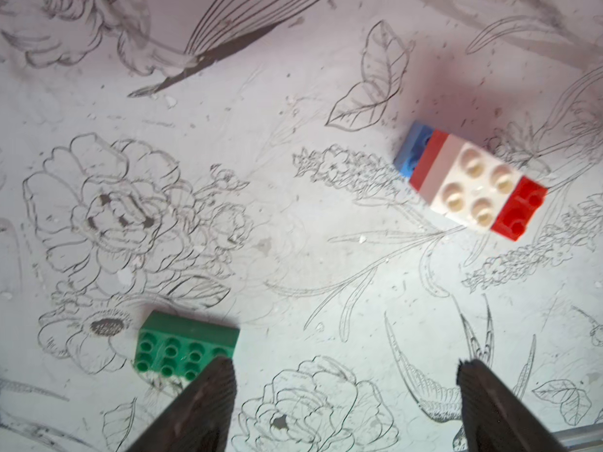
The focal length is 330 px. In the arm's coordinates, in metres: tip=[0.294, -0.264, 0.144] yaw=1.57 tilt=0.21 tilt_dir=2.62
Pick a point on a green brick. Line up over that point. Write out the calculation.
Green brick: pixel (179, 344)
Where the gripper would land: (329, 211)
Gap right in the image ≈ -0.105 m
Gap up in the image ≈ -0.081 m
Image right, in the arm's axes = (cos(yaw), sin(yaw)) = (cos(1.57), sin(1.57)) = (0.001, 1.000)
Image up, in the arm's axes = (-sin(yaw), cos(yaw)) = (-1.000, 0.001)
Move = gap right × image right + gap up × image up = -0.105 × (0.001, 1.000) + (-0.081) × (-1.000, 0.001) = (0.081, -0.105) m
New position = tip + move = (0.294, -0.264) + (0.081, -0.105) = (0.375, -0.369) m
Distance to move = √(0.081² + (-0.105)²) = 0.133 m
Lined up before the move (within 0.02 m)? 0.133 ≥ 0.02, so no
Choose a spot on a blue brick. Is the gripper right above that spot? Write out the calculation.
Blue brick: pixel (419, 135)
Where the gripper would land: (329, 211)
Gap right in the image ≈ 0.054 m
Gap up in the image ≈ 0.051 m
Image right, in the arm's axes = (cos(yaw), sin(yaw)) = (cos(1.57), sin(1.57)) = (0.001, 1.000)
Image up, in the arm's axes = (-sin(yaw), cos(yaw)) = (-1.000, 0.001)
Move = gap right × image right + gap up × image up = 0.054 × (0.001, 1.000) + 0.051 × (-1.000, 0.001) = (-0.051, 0.054) m
New position = tip + move = (0.294, -0.264) + (-0.051, 0.054) = (0.243, -0.210) m
Distance to move = √((-0.051)² + 0.054²) = 0.074 m
Lined up (within 0.02 m)? 0.074 ≥ 0.02, so no
